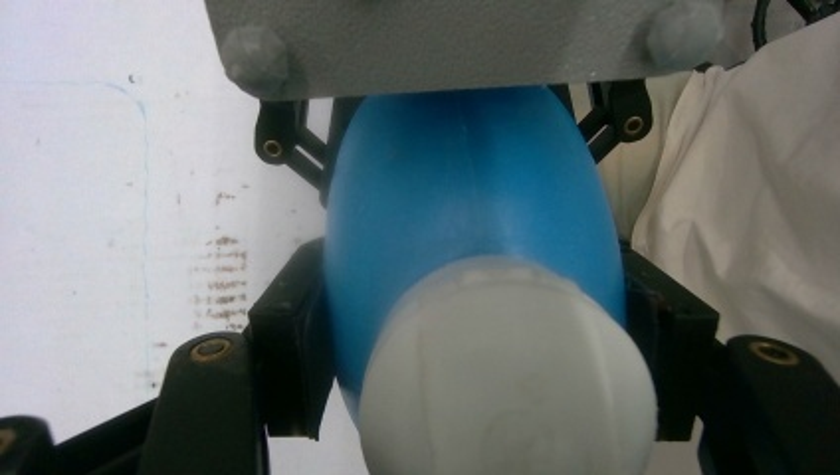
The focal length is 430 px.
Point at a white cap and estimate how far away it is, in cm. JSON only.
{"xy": [508, 390], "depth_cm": 5.2}
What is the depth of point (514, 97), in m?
0.082
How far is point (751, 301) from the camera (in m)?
0.361
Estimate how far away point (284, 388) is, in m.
0.074
